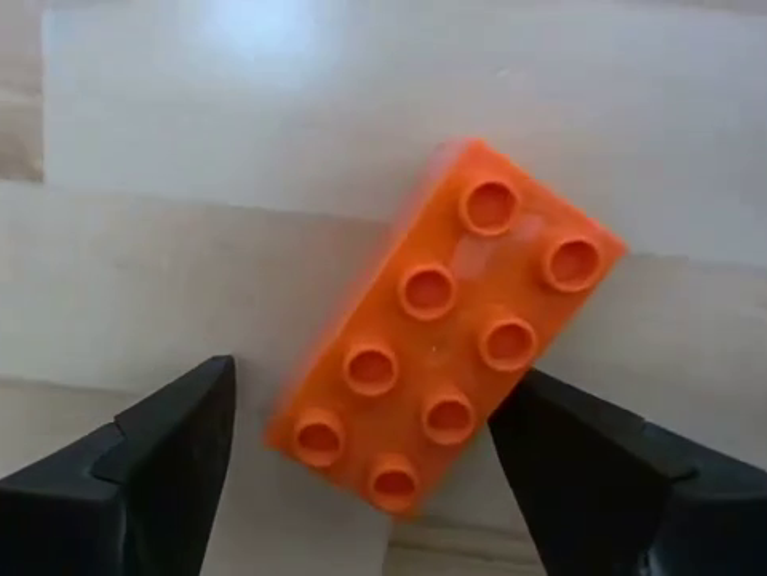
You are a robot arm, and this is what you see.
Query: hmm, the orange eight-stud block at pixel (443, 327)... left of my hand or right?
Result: right
